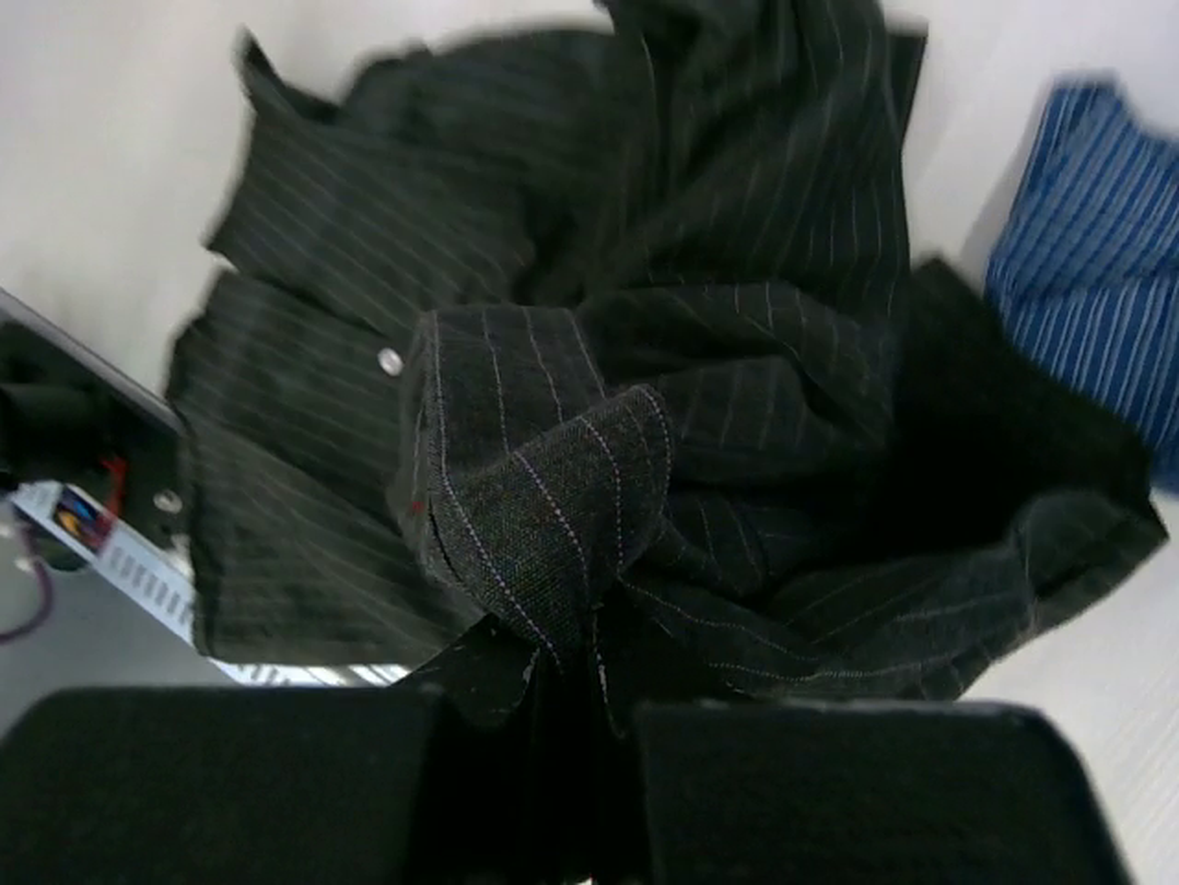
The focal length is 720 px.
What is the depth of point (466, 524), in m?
0.095
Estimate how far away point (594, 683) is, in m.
0.080
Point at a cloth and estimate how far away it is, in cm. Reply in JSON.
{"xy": [686, 395], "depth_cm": 23.3}
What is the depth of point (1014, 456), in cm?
31.0
